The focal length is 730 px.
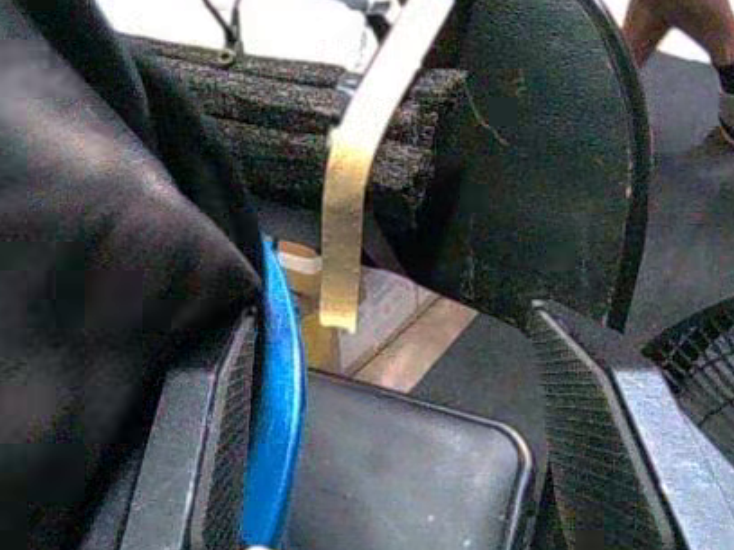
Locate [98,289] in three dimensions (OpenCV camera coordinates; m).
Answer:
(-0.029, 0.002, 0.077)

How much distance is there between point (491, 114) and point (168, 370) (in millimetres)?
272

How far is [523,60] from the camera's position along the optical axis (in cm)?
31.5

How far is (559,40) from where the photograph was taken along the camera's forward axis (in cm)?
30.7

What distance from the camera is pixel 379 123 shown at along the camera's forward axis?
10.54 inches

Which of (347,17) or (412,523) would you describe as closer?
(347,17)

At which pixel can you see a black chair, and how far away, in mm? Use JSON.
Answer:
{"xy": [534, 152], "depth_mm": 327}

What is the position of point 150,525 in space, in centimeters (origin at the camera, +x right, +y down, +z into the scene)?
(-2.0, 2.3, 6.6)

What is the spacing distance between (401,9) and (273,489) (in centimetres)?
18.9

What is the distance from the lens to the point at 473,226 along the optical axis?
351 mm

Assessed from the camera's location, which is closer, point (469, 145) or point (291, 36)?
point (291, 36)

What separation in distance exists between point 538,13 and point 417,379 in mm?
789

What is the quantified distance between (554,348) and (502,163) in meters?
0.243

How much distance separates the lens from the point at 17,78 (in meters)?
0.073

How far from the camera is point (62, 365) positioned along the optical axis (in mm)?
74

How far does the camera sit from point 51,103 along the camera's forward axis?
0.244ft

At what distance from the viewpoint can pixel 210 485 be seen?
0.235ft

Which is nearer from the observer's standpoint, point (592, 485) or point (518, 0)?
point (592, 485)
